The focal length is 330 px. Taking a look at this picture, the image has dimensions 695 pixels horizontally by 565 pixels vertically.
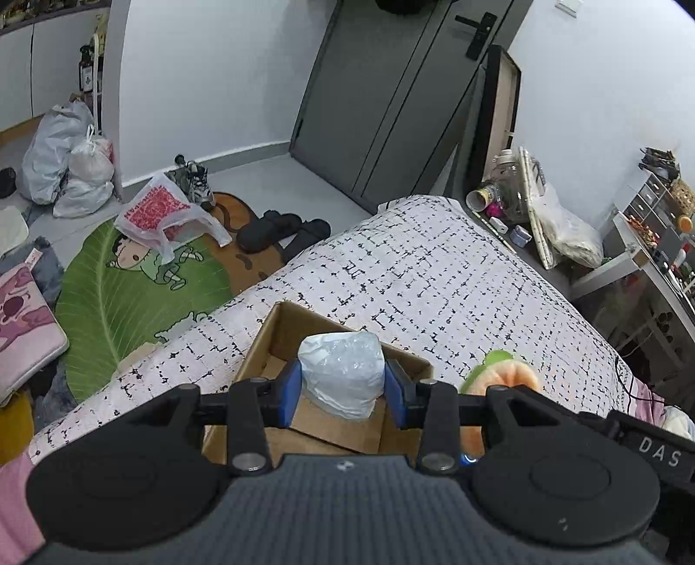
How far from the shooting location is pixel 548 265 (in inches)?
29.43

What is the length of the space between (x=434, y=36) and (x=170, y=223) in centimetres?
114.3

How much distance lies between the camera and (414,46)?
96.8 cm

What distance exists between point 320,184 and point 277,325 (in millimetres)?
1301

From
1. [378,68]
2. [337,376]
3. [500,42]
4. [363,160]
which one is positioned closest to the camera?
[337,376]

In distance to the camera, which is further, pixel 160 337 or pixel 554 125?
pixel 554 125

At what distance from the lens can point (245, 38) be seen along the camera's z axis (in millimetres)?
893

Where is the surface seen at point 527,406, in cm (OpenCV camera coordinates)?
(5.4, 3.5, 8.1)

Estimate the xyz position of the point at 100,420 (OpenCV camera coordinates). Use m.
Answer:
(-0.226, 0.121, 0.218)

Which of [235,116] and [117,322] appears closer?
[117,322]

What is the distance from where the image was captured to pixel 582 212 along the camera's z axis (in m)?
0.880

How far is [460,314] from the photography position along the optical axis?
470 mm

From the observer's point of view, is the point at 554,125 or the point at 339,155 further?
the point at 339,155

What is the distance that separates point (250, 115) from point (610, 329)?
1.637 metres

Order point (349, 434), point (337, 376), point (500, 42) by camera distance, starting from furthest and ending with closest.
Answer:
point (500, 42) > point (349, 434) > point (337, 376)

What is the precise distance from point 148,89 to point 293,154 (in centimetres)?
89.1

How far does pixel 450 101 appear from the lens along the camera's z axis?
39.64 inches

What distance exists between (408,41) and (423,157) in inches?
19.55

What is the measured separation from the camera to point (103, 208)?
0.926 m

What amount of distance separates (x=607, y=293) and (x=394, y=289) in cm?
85.0

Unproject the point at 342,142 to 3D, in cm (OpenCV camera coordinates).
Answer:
(-0.8, -67.7, 138.2)

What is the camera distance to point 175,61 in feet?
2.536

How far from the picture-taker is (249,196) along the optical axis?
1.252 meters
